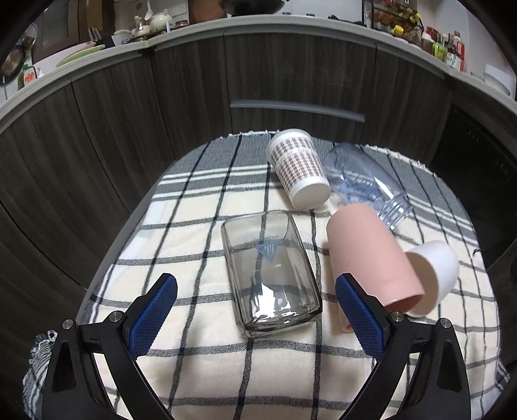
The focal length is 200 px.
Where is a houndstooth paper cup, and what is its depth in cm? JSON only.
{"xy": [291, 153], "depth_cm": 23.7}
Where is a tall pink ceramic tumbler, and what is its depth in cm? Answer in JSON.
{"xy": [363, 248], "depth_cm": 14.0}
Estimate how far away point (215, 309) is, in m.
0.169
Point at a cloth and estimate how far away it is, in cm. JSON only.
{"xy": [202, 368], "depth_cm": 13.1}
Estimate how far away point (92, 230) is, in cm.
57.6
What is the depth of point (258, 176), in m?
0.300
